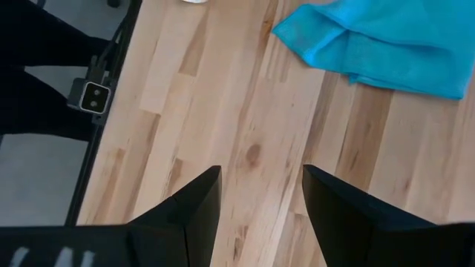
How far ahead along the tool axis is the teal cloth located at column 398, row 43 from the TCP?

21.3 cm.

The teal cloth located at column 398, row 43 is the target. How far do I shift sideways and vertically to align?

Right 17.7 cm, then up 5.7 cm.

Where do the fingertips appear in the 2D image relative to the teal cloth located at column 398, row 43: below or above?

Below.

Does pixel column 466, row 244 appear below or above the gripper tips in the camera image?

Below.

